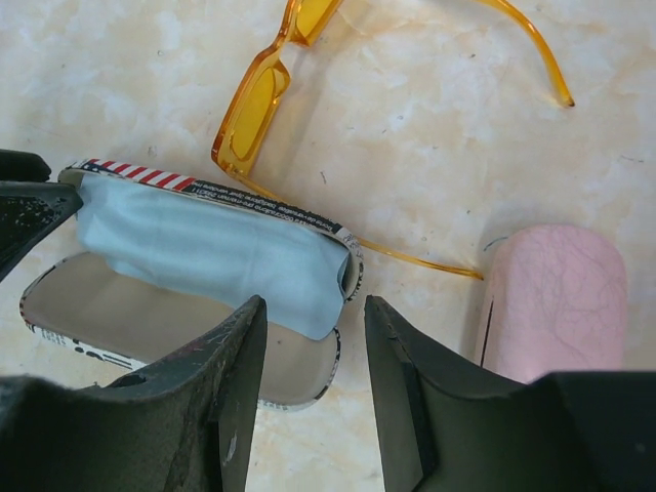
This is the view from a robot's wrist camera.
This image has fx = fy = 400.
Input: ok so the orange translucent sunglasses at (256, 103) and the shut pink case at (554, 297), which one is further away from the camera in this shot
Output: The orange translucent sunglasses is more distant.
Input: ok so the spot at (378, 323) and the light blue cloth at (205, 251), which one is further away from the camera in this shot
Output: The light blue cloth at (205, 251) is more distant.
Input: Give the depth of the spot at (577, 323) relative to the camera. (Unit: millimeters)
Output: The depth is 179 mm.
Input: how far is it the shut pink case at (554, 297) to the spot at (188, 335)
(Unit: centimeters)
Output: About 17.5 cm.
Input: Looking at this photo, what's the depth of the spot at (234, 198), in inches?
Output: I'd say 7.2 in.
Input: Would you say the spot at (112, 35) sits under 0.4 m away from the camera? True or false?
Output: True.
